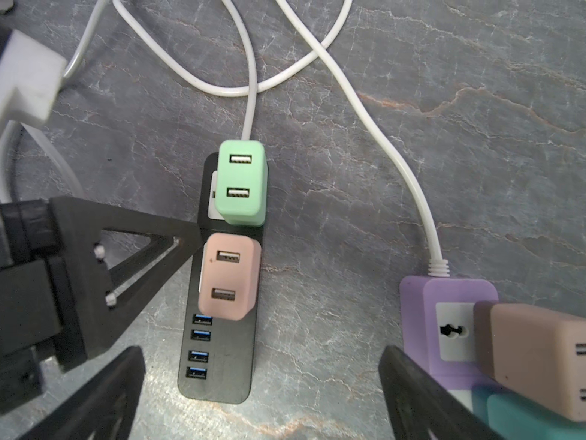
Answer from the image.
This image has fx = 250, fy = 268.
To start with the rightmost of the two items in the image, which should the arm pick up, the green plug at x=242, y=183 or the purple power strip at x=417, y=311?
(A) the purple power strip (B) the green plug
A
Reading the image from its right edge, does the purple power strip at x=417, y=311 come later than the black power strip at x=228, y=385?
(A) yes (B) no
B
